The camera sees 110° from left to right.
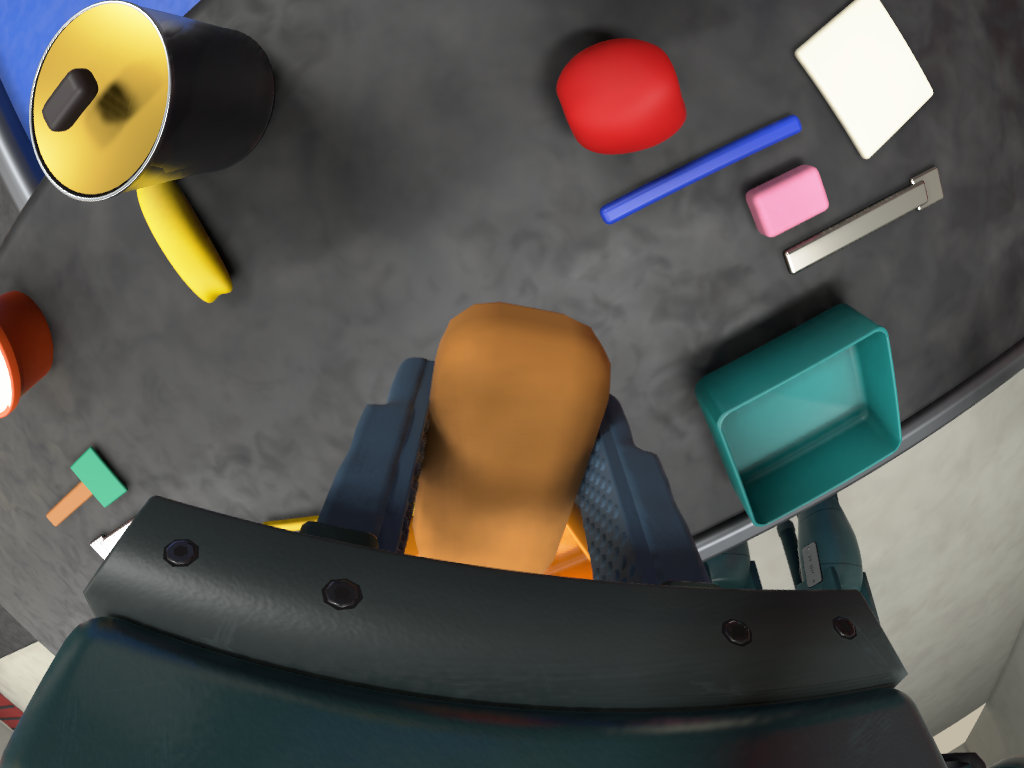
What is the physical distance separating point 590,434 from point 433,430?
36 millimetres

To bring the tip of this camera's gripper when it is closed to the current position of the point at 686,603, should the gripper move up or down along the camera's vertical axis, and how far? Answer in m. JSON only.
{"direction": "down", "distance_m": 0.023}

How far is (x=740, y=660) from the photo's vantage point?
5.7cm

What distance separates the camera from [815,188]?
0.872 ft

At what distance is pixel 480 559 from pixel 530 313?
0.211 ft

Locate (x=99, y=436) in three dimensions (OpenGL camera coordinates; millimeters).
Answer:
(-353, -45, -359)

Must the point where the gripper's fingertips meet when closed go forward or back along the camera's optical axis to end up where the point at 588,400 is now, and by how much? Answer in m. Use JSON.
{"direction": "back", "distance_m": 0.038}

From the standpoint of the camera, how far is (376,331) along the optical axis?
12.74 inches

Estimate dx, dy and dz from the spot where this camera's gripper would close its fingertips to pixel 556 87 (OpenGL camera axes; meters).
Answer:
(0.024, 0.156, -0.087)

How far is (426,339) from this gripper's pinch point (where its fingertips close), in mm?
185

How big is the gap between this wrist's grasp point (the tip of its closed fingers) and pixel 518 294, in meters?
0.173

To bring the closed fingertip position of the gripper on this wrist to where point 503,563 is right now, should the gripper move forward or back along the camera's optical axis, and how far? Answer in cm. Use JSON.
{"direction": "back", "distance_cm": 1.9}

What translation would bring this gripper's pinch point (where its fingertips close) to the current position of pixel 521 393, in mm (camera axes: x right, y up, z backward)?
(4, 4, 41)

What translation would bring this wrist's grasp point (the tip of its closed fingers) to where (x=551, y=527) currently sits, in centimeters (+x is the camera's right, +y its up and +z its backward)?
(1.2, -3.0, 2.2)

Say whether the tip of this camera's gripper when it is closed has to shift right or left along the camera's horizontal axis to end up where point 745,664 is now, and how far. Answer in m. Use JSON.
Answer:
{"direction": "right", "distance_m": 0.031}

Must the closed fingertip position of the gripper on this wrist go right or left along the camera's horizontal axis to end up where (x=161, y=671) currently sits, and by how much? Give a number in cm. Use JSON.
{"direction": "left", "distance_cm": 3.2}

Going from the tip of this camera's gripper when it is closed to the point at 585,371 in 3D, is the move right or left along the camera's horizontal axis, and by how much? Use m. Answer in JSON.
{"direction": "right", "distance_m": 0.017}

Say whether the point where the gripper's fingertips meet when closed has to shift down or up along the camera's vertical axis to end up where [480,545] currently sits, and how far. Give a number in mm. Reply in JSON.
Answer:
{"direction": "down", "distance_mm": 35}

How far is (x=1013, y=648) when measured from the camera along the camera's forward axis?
2.531m

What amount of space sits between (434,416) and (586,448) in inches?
1.42
